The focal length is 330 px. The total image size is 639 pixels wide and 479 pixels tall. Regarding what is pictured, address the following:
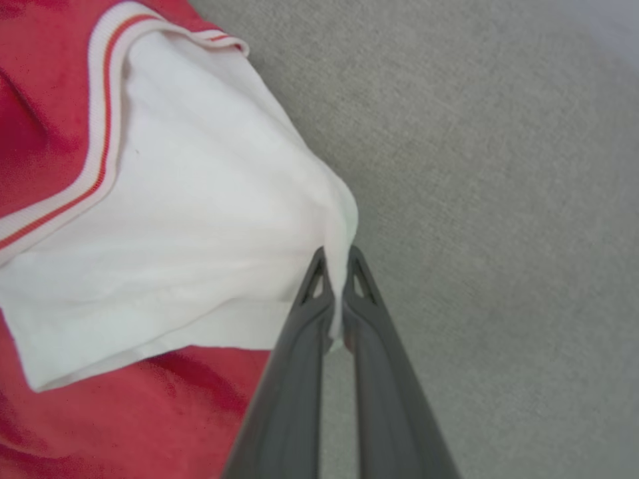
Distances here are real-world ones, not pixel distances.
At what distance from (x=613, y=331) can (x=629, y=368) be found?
0.03m

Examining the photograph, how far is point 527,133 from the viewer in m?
0.18

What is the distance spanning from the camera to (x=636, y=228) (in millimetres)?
197

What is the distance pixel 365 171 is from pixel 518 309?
0.400 feet

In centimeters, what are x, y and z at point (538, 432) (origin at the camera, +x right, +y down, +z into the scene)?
(13.9, 12.3, 19.5)

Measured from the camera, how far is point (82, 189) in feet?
0.51

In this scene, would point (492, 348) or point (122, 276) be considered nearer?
point (122, 276)

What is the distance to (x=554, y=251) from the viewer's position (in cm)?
18.5

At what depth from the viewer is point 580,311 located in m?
0.19

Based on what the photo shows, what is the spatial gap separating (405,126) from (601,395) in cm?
22.0

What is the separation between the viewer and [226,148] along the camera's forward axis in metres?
0.14

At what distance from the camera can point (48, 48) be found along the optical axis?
0.15 metres

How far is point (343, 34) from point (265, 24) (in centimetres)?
3.9

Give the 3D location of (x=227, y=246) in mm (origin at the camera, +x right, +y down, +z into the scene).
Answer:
(-42, 3, 150)

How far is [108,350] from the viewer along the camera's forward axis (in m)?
0.15

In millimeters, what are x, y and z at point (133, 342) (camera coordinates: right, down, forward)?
(-86, 48, 152)

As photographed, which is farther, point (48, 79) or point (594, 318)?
point (594, 318)

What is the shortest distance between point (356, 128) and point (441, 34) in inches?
2.91

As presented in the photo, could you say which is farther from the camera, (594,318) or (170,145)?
(594,318)

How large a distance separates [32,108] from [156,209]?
0.08 m

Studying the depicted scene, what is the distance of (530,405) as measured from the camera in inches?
7.55
